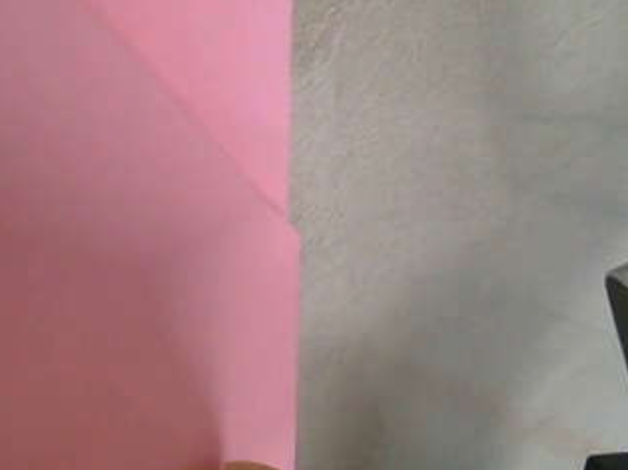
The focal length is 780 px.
In camera coordinates, point (343, 341) has a depth of 0.124 metres.
As the crow flies, point (214, 243) to point (343, 341) is 0.045 metres.
Behind point (214, 243), at a greater camera distance, sits point (527, 0), by 0.059 metres.
